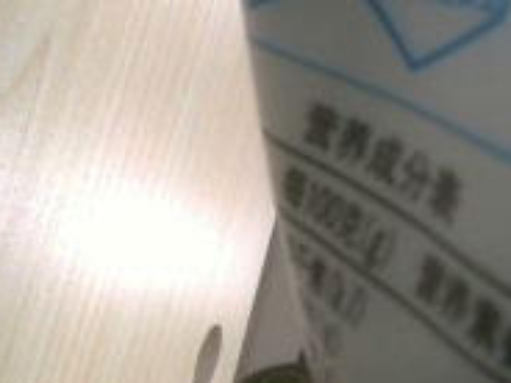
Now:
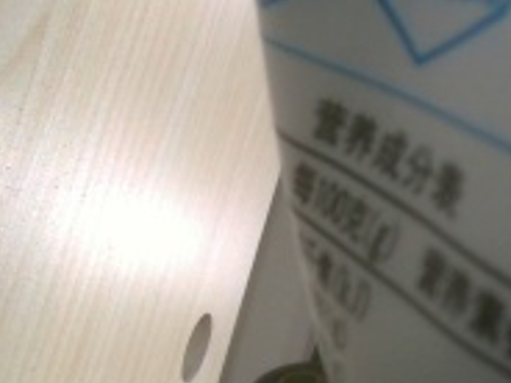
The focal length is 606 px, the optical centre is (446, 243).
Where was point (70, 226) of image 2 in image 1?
[78, 243]
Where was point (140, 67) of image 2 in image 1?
[142, 84]
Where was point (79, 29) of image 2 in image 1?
[80, 48]
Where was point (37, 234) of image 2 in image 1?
[45, 252]
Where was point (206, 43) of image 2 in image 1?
[208, 56]
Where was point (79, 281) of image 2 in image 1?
[88, 297]
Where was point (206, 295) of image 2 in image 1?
[216, 307]
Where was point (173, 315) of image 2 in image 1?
[183, 327]
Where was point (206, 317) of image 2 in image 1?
[216, 329]
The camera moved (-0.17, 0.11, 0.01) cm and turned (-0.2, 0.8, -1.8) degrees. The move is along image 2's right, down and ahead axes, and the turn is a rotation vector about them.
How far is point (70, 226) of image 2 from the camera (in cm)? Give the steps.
Same point in image 1: (78, 243)
Lens distortion: small
Corrected for the turn = (78, 243) rotated by (0.2, -0.8, 1.8) degrees = (67, 229)
Disparity in x = 67 - 70 = -3 px, too small to triangulate
Depth ≈ 22.7 cm
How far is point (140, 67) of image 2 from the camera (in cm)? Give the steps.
Same point in image 1: (142, 84)
Lens distortion: small
Corrected for the turn = (142, 84) rotated by (0.2, -0.8, 1.8) degrees = (136, 71)
Disparity in x = 136 - 140 = -4 px, too small to triangulate
Depth ≈ 25.3 cm
